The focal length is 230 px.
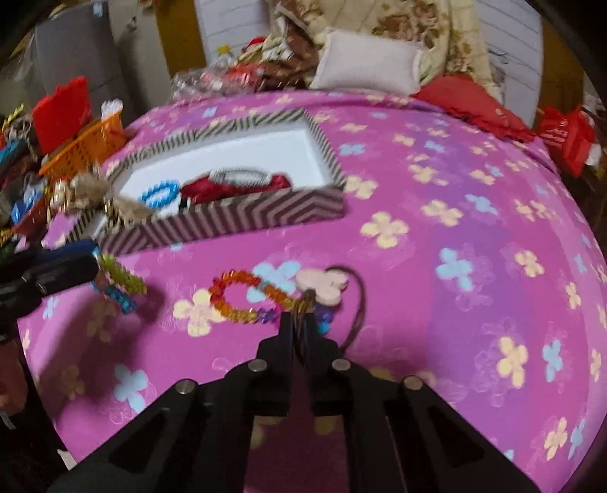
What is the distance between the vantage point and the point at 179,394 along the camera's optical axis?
60 mm

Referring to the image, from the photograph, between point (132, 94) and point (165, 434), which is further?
point (132, 94)

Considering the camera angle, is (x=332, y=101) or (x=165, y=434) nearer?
(x=165, y=434)

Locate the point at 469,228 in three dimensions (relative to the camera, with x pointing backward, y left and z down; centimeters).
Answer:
(-17.8, -17.3, -3.0)

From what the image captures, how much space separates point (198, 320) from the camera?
0.152 meters

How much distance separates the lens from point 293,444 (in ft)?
0.320

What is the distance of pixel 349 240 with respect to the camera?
183 millimetres

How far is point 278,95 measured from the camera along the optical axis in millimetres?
536

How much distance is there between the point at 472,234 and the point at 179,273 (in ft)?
0.892

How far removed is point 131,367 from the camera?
0.423ft

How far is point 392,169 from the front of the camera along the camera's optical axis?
0.246 meters

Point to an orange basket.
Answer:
(88, 146)

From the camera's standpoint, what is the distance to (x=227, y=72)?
74.8cm

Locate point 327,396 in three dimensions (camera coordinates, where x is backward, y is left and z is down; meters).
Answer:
(-0.068, -0.012, 0.046)

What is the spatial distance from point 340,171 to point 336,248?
0.207 feet

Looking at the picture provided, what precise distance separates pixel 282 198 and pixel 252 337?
0.103m

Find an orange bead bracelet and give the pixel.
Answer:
[238, 298]

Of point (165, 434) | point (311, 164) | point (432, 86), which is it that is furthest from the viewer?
point (432, 86)

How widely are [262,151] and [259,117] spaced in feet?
0.239

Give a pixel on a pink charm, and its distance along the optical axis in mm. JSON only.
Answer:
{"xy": [323, 286], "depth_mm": 149}
